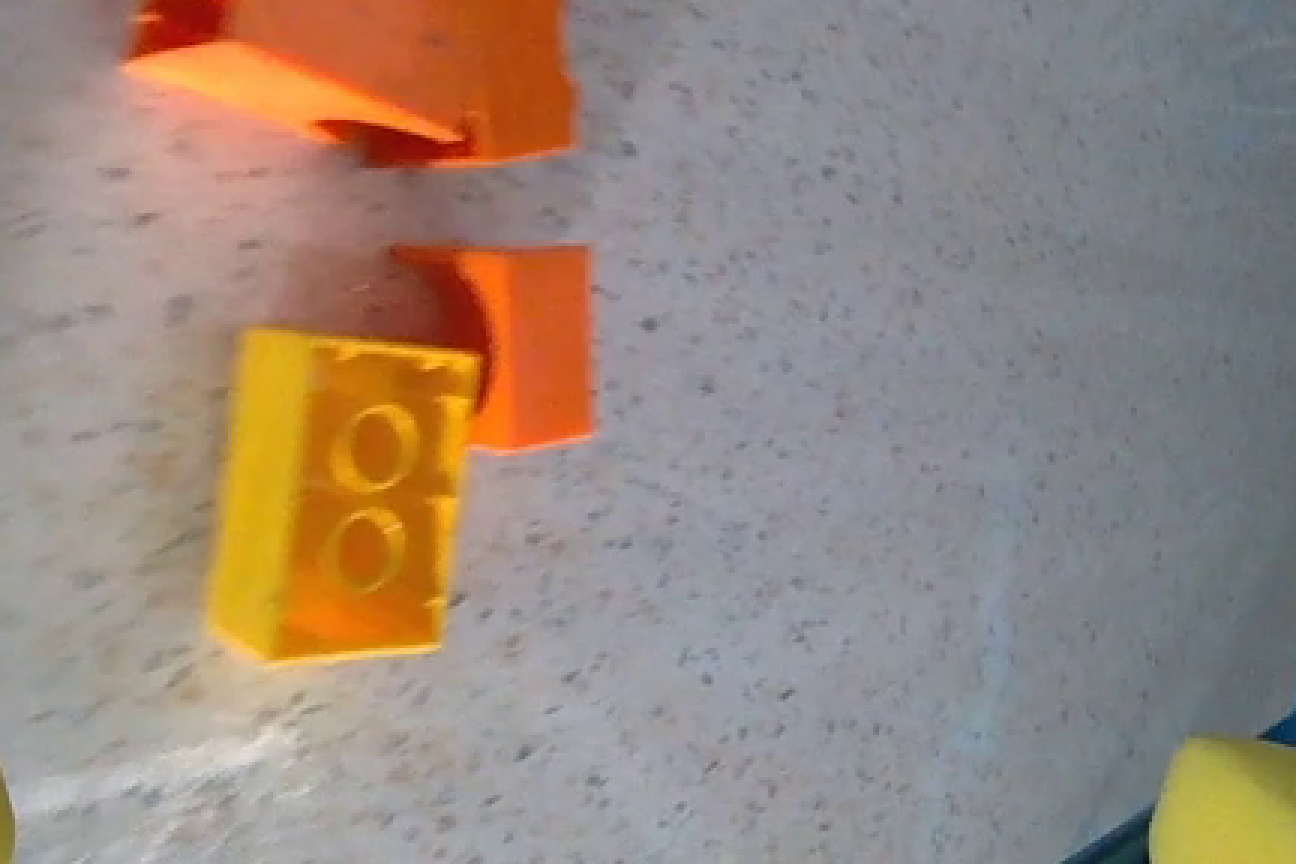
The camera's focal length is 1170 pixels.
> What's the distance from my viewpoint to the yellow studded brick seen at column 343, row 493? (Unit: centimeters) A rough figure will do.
17 cm
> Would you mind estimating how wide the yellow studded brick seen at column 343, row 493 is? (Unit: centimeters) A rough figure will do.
4 cm
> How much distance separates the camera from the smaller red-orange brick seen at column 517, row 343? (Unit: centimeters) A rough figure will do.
18 cm
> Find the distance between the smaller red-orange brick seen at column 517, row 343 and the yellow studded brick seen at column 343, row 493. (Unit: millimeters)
35 mm
